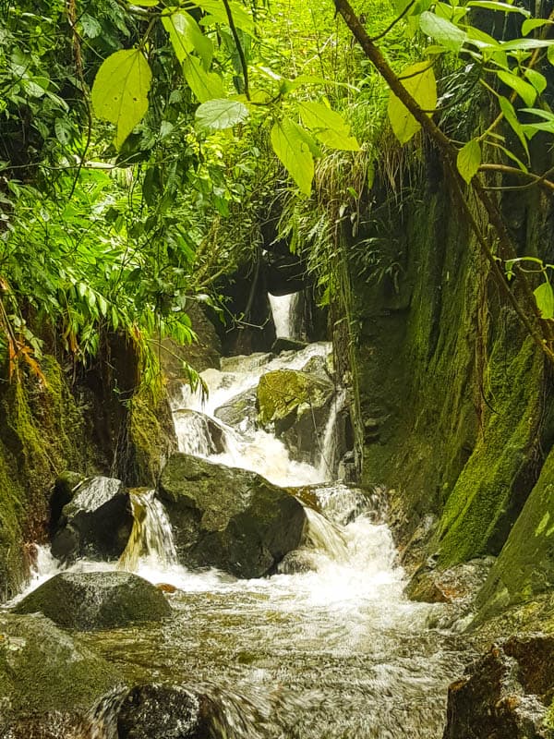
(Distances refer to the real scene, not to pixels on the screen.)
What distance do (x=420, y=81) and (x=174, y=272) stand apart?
2502 mm

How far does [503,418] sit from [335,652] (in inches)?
85.3

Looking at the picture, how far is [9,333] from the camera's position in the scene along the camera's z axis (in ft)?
11.7

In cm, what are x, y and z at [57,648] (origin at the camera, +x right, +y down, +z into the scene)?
(-97, 123, 283)

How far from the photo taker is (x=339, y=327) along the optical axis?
373 inches

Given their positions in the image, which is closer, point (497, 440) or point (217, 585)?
point (497, 440)

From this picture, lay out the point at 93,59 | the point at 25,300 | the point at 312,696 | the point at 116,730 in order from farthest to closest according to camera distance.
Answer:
1. the point at 25,300
2. the point at 93,59
3. the point at 312,696
4. the point at 116,730

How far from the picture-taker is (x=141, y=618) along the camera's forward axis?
4.15m

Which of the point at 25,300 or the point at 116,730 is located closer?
the point at 116,730

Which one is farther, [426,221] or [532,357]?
[426,221]

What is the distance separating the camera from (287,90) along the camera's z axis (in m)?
0.80

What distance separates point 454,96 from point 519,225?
1460 mm

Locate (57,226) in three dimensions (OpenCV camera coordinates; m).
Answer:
(-1.62, -1.05, 4.73)

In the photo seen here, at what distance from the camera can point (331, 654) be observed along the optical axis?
3.48 metres

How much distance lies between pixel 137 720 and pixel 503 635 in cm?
168

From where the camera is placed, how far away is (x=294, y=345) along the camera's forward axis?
50.4 feet

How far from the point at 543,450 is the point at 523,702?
257cm

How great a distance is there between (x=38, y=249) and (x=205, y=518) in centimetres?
329

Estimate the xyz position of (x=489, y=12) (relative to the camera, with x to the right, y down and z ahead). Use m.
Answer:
(1.65, -2.77, 4.97)

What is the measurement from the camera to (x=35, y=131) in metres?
3.89

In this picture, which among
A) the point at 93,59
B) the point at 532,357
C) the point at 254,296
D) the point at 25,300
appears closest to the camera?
the point at 93,59

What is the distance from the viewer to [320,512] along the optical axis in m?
7.14

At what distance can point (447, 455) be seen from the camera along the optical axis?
588 centimetres
